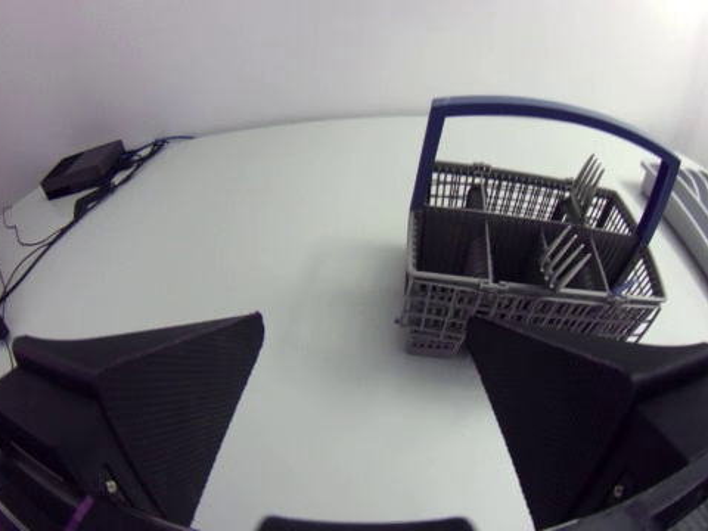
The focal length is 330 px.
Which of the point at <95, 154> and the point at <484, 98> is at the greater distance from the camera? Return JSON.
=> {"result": "point at <95, 154>"}
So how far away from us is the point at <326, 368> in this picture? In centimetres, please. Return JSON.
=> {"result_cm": 30.1}
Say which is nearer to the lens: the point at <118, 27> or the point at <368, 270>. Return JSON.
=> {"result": "point at <368, 270>"}
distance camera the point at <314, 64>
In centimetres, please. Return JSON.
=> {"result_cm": 57.3}
